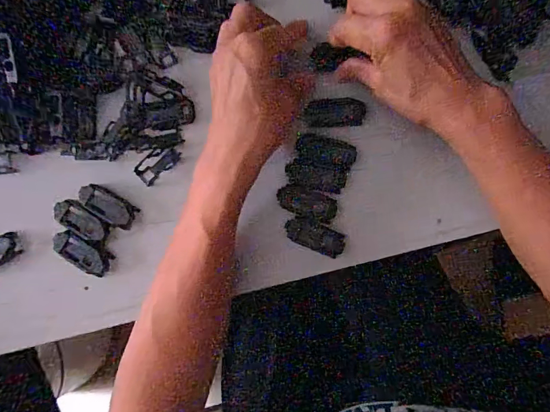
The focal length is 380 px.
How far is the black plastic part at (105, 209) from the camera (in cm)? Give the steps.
Opposite edges: (80, 188), (133, 222)
Physical size ≈ 5.4 cm
Size in the image = √((133 − 80)² + (222 − 188)²) = 63 px
Distance from the camera = focal length × physical size / size in the image = 380 × 5.4 / 63 = 32.6 cm
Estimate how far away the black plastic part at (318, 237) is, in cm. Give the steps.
Opposite edges: (285, 223), (344, 248)
Physical size ≈ 5.4 cm
Size in the image = √((344 − 285)² + (248 − 223)²) = 64 px
Distance from the camera = focal length × physical size / size in the image = 380 × 5.4 / 64 = 32.1 cm
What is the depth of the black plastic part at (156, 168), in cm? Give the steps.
Opposite edges: (140, 179), (175, 148)
Physical size ≈ 4.1 cm
Size in the image = √((175 − 140)² + (179 − 148)²) = 47 px
Distance from the camera = focal length × physical size / size in the image = 380 × 4.1 / 47 = 33.1 cm
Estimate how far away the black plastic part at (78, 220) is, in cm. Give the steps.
Opposite edges: (55, 203), (105, 240)
Physical size ≈ 5.3 cm
Size in the image = √((105 − 55)² + (240 − 203)²) = 62 px
Distance from the camera = focal length × physical size / size in the image = 380 × 5.3 / 62 = 32.5 cm
